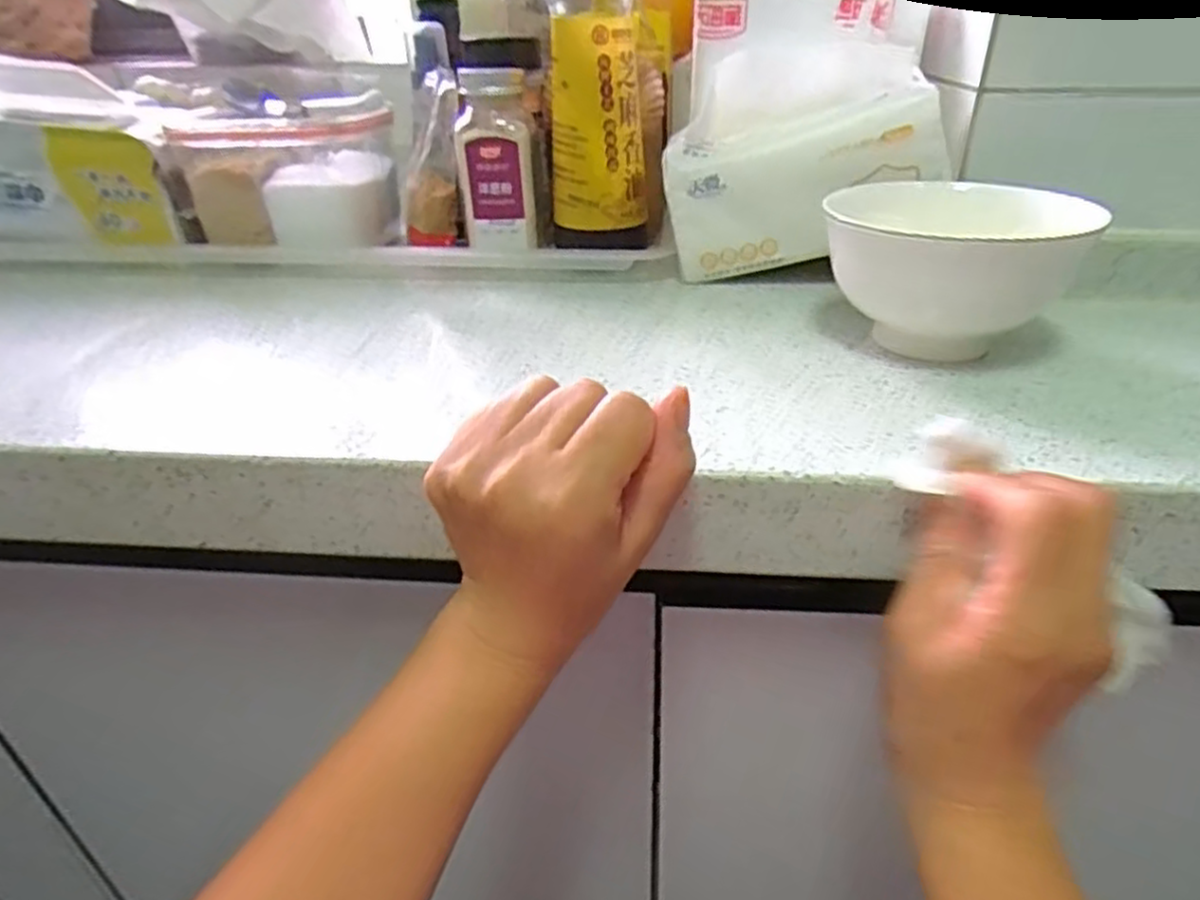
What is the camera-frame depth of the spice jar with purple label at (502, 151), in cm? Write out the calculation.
Opposite edges: (494, 69), (500, 253)
Real size across the line of sight ≈ 12.1 cm
Size in the image = √((500 - 494)² + (253 - 69)²) = 184 px
Focal length ≈ 740 px
Distance from the camera = focal length × real size / size in the image = 740 × 12.1 / 184 = 48.7 cm
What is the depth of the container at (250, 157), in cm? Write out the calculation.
Opposite edges: (154, 156), (395, 162)
Real size across the line of sight ≈ 16.9 cm
Size in the image = √((395 - 154)² + (162 - 156)²) = 241 px
Distance from the camera = focal length × real size / size in the image = 740 × 16.9 / 241 = 51.9 cm
